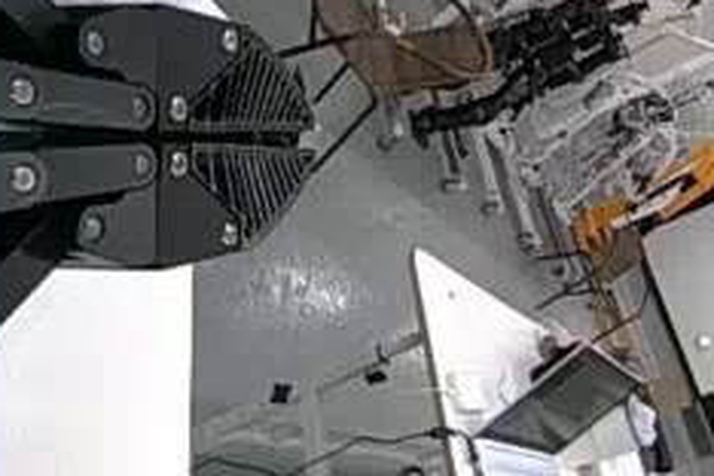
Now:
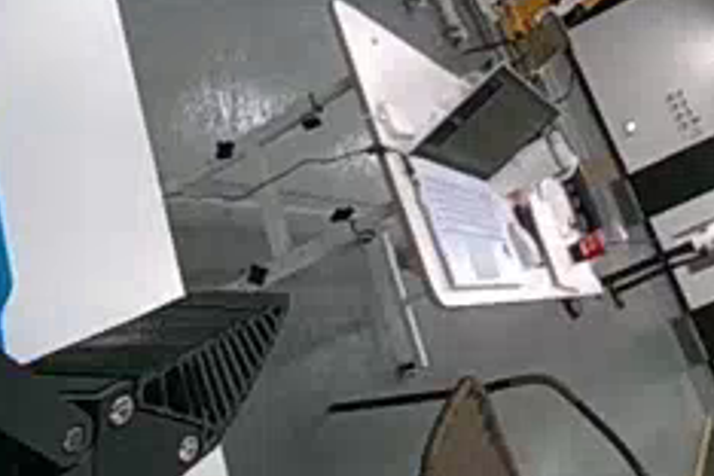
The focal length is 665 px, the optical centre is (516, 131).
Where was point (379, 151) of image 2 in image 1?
[444, 434]
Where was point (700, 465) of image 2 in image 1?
out of view
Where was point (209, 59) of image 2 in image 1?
[284, 268]
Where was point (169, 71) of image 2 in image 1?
[244, 281]
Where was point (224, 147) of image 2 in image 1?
[279, 390]
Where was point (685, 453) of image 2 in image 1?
out of view
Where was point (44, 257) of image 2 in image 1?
out of view
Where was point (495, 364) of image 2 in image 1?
out of view
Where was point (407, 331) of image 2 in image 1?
out of view
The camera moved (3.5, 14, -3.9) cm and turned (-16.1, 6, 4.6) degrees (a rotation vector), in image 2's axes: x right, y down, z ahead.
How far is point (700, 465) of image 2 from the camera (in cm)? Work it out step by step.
Same point in image 1: out of view, so can't triangulate
Depth ≈ 609.6 cm
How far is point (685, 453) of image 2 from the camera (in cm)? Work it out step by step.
Same point in image 1: out of view, so can't triangulate
Depth ≈ 579.7 cm
